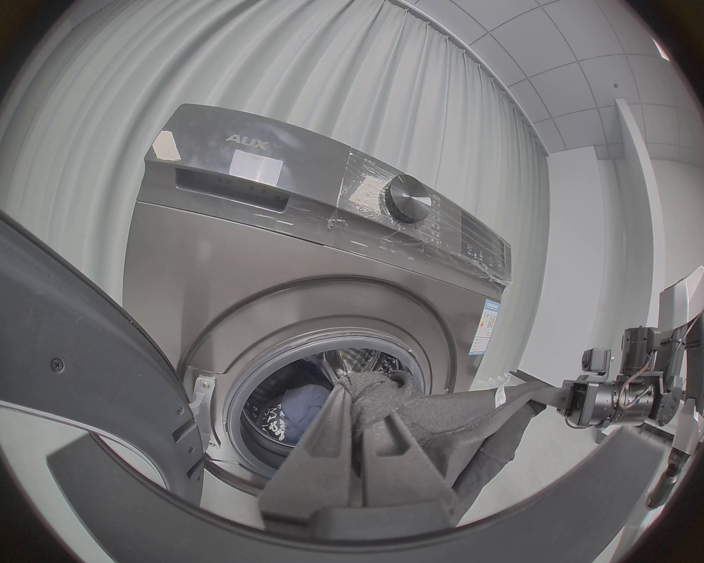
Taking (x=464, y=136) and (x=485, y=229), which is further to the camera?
(x=464, y=136)

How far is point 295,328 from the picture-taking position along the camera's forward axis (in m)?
0.213

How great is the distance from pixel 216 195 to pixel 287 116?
2.422 feet

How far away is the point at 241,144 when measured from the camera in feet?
0.490

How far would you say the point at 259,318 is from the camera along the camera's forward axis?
0.643ft

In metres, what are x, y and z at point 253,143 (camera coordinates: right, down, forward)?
(-0.099, -0.139, 0.154)

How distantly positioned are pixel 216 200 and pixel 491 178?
156.3 cm

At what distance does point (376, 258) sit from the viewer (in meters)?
0.219

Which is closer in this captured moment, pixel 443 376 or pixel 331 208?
pixel 331 208

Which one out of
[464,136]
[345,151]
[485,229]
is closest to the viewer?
[345,151]

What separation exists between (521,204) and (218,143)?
200.9cm

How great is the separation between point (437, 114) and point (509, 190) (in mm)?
835

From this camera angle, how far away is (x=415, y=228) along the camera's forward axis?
224mm

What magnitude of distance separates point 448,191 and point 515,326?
1532 mm

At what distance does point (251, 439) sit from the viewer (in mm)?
247

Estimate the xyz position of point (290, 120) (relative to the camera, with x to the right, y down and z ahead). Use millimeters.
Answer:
(-244, -642, 607)

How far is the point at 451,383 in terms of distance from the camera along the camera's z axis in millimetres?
322

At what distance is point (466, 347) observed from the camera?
31.2cm

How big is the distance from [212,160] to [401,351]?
0.318 metres

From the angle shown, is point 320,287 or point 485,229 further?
point 485,229

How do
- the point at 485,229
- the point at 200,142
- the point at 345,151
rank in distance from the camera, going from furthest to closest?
the point at 485,229
the point at 345,151
the point at 200,142

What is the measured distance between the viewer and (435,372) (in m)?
0.305

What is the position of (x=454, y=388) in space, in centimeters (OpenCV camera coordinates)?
(20.2, 21.3, 32.5)
